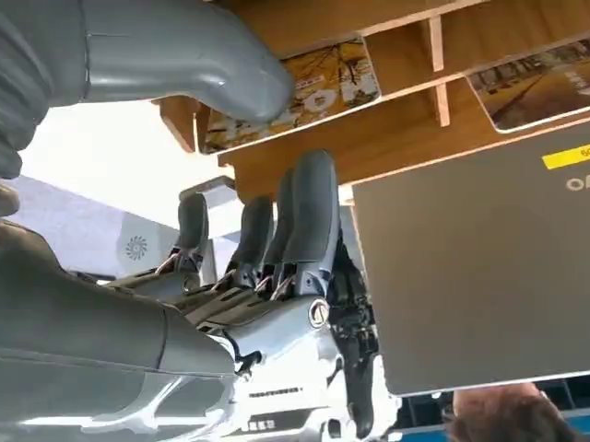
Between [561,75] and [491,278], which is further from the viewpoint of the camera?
[491,278]

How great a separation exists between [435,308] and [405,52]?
17.8cm

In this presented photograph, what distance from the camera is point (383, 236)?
0.305 meters

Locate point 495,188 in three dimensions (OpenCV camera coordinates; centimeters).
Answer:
(14.6, -2.4, 29.1)

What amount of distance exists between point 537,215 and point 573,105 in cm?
18.0

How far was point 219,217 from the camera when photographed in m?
0.606

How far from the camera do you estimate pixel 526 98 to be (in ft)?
0.409

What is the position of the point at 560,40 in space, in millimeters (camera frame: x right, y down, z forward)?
(89, -60, 133)

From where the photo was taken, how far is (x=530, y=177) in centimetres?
28.5

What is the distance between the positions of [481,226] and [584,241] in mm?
61

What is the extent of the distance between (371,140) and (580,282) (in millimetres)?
174

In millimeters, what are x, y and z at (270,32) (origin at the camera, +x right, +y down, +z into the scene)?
(-8, -65, 137)

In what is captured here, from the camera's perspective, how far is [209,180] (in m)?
0.488

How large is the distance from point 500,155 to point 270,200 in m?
0.209

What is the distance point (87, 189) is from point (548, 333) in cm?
46.4

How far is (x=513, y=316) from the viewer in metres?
0.249

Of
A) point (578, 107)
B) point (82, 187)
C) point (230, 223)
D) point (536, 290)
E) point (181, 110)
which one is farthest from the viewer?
point (230, 223)

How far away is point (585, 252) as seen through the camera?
9.86 inches

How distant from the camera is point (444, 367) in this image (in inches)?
9.83

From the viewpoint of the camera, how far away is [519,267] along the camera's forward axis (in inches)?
10.25

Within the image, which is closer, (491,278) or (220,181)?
(491,278)

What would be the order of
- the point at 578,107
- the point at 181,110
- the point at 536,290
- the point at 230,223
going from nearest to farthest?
the point at 578,107 < the point at 181,110 < the point at 536,290 < the point at 230,223
